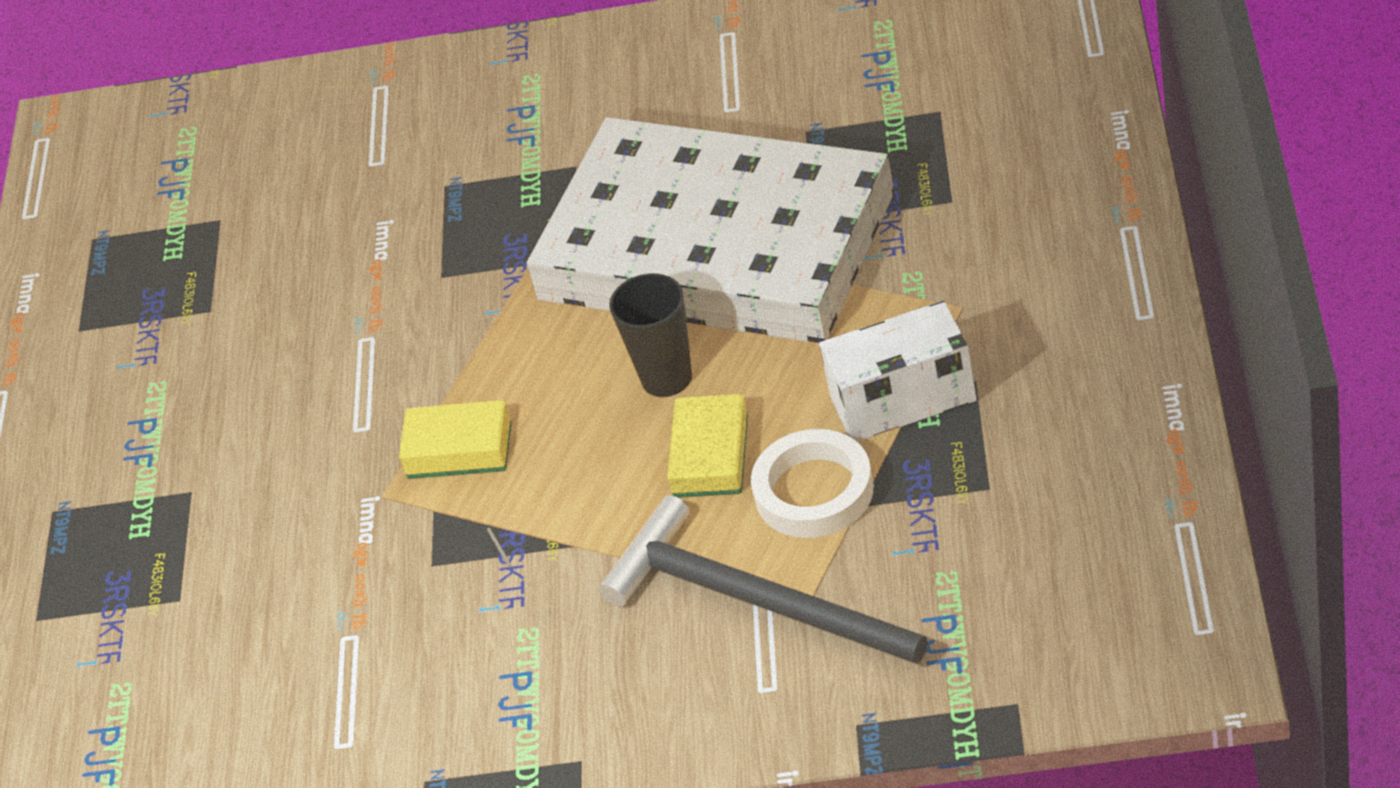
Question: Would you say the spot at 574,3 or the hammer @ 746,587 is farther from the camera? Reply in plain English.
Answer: Out of the spot at 574,3 and the hammer @ 746,587, the one further from the camera is the spot at 574,3.

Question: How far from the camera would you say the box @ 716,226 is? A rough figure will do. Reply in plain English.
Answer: Relative to the camera, the box @ 716,226 sits at a depth of 2.9 m.

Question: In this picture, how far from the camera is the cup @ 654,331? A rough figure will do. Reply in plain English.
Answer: The camera sees the cup @ 654,331 at a depth of 2.8 m.

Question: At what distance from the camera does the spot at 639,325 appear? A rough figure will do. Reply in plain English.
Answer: The camera's distance to the spot at 639,325 comes out to 2.8 m.

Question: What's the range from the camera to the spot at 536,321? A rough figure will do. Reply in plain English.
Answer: The range from the camera to the spot at 536,321 is 2.9 m.

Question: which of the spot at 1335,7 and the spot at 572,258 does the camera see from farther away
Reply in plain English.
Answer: Of the spot at 1335,7 and the spot at 572,258, the more remote from the camera is the spot at 1335,7.

